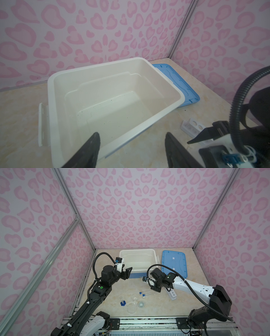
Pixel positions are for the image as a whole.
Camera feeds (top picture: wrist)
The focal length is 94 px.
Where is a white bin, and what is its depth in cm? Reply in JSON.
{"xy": [102, 81], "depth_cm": 35.2}
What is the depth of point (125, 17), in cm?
48.3
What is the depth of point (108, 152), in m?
0.156
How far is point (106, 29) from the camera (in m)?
0.471
